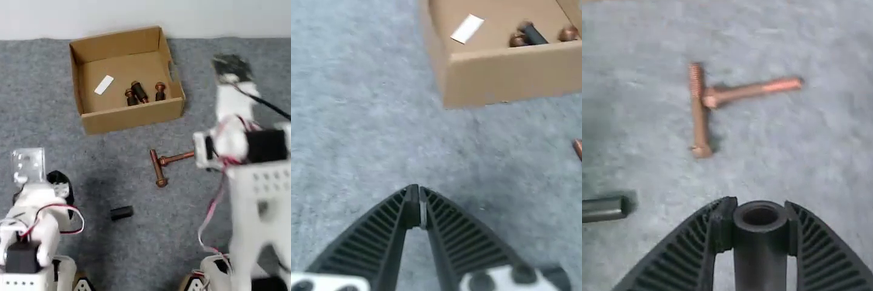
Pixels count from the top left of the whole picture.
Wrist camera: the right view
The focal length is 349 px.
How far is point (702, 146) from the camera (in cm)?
26.6
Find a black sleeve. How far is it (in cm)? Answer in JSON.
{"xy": [760, 270], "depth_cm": 12.3}
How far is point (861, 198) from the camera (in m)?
0.280
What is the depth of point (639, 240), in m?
0.283
